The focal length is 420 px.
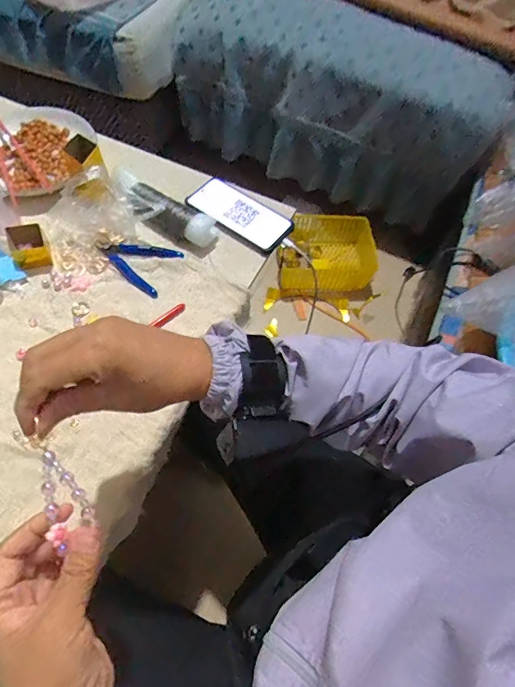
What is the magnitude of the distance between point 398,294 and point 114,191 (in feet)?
2.786

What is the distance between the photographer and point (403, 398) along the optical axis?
351mm

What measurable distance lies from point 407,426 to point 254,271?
31.8 centimetres

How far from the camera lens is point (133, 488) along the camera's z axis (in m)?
0.462

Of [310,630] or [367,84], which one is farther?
[367,84]

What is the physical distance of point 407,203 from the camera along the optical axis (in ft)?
3.998

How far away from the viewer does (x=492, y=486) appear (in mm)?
233

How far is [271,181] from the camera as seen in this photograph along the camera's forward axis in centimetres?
126.0

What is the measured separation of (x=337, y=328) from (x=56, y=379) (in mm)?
940

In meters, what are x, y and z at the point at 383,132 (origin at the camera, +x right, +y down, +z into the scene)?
(0.297, -0.499, 0.997)

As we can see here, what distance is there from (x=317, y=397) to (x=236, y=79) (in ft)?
3.360

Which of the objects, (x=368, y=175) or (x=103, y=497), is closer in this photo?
(x=103, y=497)

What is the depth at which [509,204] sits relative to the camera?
36.09 inches

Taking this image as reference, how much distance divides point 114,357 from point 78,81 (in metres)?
1.127

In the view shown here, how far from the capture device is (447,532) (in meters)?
0.236

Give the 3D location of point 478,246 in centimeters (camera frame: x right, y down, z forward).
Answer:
(45.9, -20.2, 87.8)

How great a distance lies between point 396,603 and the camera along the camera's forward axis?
0.751 ft

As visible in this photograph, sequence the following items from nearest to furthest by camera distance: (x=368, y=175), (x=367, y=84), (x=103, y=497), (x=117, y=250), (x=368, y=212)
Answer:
(x=103, y=497) → (x=117, y=250) → (x=367, y=84) → (x=368, y=175) → (x=368, y=212)

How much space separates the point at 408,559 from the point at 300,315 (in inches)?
36.72

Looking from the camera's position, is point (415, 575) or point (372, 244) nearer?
point (415, 575)

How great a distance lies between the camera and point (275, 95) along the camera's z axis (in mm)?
1062

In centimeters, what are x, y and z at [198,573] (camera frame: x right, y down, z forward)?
(-11.8, 46.2, 84.8)

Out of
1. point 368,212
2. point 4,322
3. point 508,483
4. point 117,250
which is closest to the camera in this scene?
point 508,483
